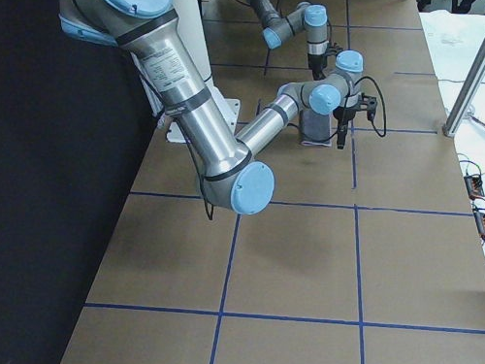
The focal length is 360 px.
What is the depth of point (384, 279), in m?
1.085
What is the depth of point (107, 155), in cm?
127.8
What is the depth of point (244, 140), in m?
0.940
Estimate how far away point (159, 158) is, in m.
1.361
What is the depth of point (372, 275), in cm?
109.2
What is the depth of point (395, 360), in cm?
95.2
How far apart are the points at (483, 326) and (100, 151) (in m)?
1.323
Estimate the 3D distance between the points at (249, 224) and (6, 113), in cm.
68.9
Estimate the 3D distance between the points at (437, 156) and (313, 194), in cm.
52.0
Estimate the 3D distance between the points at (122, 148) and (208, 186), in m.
0.759
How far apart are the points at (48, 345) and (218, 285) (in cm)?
51.9
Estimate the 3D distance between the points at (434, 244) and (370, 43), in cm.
119.9
